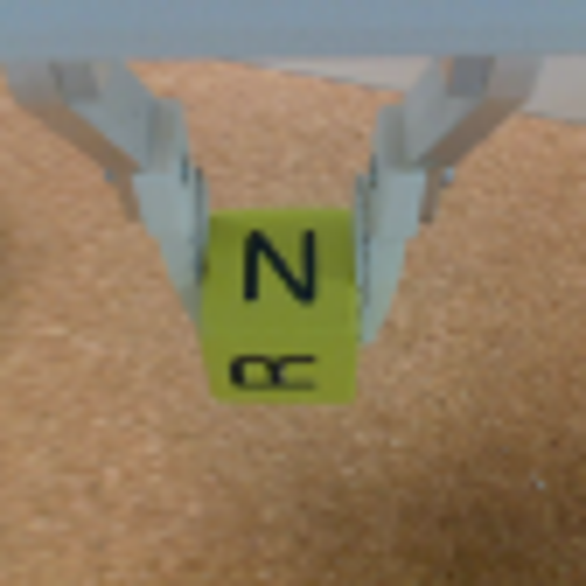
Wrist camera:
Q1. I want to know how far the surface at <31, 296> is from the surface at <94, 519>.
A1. 11 centimeters

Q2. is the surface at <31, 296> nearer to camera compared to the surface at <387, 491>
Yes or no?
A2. no

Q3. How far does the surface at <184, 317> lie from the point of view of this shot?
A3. 34 centimeters

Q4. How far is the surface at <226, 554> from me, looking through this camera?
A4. 28 centimeters

